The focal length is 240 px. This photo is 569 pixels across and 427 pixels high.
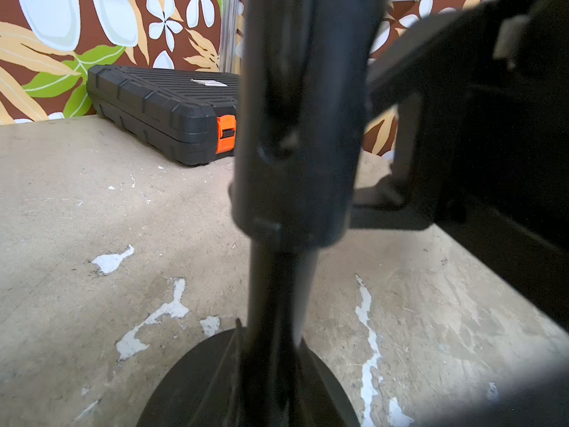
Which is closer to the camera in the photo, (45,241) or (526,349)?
(45,241)

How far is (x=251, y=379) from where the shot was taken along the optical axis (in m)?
0.074

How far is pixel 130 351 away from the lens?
0.141 m

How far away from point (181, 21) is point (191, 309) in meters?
0.648

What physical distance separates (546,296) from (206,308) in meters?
0.171

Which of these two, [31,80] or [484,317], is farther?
[31,80]

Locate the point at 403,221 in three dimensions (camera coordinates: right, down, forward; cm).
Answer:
(4.4, 0.3, 9.3)

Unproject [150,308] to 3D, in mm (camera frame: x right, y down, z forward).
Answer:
(-95, 63, 164)

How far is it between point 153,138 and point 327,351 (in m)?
0.333

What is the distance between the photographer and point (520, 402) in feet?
0.588

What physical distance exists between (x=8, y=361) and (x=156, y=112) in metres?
0.277

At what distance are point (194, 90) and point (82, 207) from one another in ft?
0.792

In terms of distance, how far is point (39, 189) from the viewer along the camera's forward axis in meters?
0.231

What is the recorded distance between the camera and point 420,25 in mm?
69

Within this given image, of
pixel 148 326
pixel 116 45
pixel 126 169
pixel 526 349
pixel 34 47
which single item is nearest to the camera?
pixel 148 326

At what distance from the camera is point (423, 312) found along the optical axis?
8.81 inches

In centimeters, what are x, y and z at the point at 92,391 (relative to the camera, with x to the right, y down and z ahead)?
(-10.2, 8.8, 12.2)

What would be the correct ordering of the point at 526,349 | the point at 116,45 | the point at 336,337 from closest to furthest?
1. the point at 336,337
2. the point at 526,349
3. the point at 116,45

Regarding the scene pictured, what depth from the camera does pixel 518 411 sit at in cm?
17.4

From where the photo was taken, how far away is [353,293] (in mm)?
221

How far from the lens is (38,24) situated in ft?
1.118

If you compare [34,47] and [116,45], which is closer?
[34,47]

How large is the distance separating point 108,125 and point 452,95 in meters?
0.487
